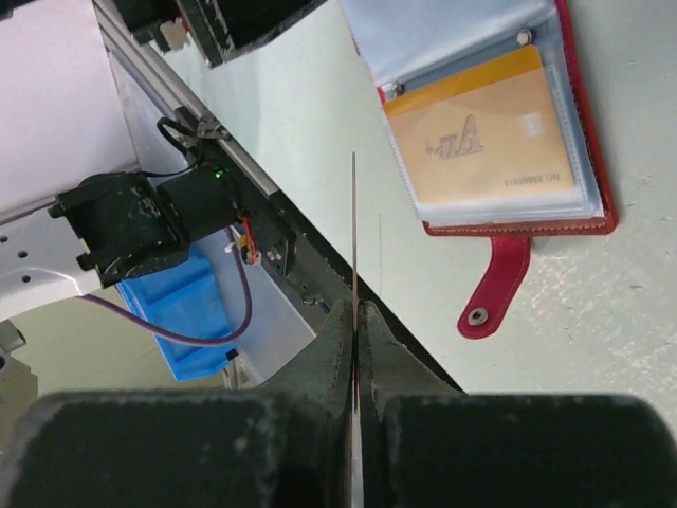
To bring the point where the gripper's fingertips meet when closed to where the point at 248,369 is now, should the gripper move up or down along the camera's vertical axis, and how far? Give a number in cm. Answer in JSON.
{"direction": "down", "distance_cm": 19.3}

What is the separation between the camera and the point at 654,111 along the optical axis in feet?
0.461

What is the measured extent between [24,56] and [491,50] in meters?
0.582

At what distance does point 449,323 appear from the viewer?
11.19 inches

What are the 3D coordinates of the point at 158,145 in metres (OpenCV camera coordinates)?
(-0.240, -0.145, 0.615)

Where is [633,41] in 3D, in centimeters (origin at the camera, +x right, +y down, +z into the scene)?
(9.2, -6.6, 13.7)

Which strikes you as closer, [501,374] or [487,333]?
[487,333]

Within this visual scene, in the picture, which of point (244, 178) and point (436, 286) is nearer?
point (436, 286)

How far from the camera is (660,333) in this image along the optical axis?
0.173 meters

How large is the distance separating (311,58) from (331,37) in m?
0.026

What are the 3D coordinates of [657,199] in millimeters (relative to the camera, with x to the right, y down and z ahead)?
(110, -19, 152)

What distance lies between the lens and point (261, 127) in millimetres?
361

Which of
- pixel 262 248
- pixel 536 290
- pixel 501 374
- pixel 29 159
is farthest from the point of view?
pixel 29 159

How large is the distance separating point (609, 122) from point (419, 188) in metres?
0.098

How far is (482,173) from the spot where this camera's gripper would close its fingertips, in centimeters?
9.4

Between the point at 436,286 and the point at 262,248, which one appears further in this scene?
the point at 262,248

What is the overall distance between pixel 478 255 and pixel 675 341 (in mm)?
93

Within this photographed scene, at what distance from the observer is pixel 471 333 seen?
0.195m

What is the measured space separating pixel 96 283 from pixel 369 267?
0.221 meters

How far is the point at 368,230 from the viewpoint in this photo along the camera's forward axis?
0.308 metres

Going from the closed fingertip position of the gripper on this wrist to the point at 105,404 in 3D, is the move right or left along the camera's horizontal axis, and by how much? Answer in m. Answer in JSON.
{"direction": "left", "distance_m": 0.023}

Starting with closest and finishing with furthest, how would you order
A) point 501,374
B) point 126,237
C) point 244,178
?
1. point 501,374
2. point 126,237
3. point 244,178

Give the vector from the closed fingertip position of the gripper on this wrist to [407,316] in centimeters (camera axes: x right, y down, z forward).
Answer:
(4.3, 2.7, 17.1)

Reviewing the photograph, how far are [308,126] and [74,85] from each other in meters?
0.460

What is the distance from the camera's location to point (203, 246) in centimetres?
67.0

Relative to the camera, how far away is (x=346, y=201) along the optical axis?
0.313 metres

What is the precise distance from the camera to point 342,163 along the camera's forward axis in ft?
0.970
